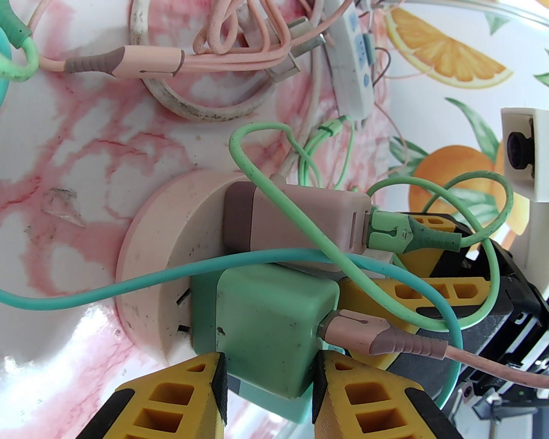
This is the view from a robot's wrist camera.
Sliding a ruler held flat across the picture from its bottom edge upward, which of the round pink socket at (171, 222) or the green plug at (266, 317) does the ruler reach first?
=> The green plug.
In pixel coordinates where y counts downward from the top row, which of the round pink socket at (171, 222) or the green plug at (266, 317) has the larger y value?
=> The green plug.
